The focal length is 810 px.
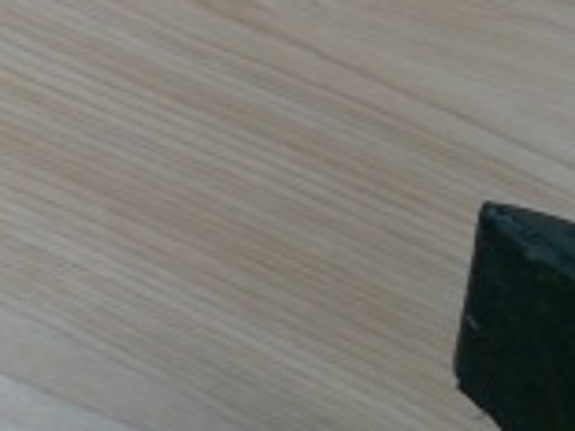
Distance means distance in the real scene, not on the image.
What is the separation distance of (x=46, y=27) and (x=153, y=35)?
2.5 cm

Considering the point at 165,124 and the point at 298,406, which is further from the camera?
the point at 165,124

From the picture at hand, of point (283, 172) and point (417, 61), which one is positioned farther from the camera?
point (417, 61)

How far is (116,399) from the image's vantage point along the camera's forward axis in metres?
0.13

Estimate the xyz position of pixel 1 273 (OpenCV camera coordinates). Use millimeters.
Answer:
(-52, 11, 140)

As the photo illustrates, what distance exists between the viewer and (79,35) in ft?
0.58

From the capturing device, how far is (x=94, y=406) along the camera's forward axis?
0.13 metres

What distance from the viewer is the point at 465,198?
170 millimetres

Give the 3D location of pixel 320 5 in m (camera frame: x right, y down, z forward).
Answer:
(0.007, -0.049, 0.194)

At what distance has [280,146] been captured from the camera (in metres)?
0.17

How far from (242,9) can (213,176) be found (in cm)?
4.9

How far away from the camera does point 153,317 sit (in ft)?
0.47

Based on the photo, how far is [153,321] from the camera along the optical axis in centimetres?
14.1

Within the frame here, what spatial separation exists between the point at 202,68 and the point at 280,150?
2.7 centimetres

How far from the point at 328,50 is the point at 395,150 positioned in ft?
0.10

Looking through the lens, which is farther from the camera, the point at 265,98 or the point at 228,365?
the point at 265,98

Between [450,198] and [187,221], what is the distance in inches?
2.04

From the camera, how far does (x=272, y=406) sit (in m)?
0.14

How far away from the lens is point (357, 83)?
18.2cm

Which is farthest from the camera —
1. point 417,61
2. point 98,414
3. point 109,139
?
point 417,61

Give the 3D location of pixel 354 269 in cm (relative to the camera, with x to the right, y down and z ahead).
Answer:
(1.1, 1.0, 15.5)

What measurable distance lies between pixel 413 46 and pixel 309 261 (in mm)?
64

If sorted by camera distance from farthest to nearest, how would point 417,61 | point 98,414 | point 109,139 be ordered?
point 417,61, point 109,139, point 98,414
